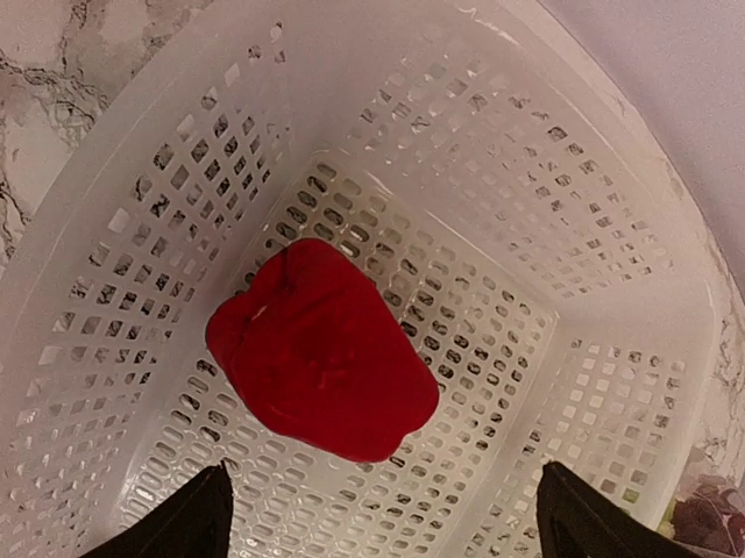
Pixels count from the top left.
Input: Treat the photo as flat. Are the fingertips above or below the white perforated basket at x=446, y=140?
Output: Below
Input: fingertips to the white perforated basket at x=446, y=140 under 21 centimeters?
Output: Yes
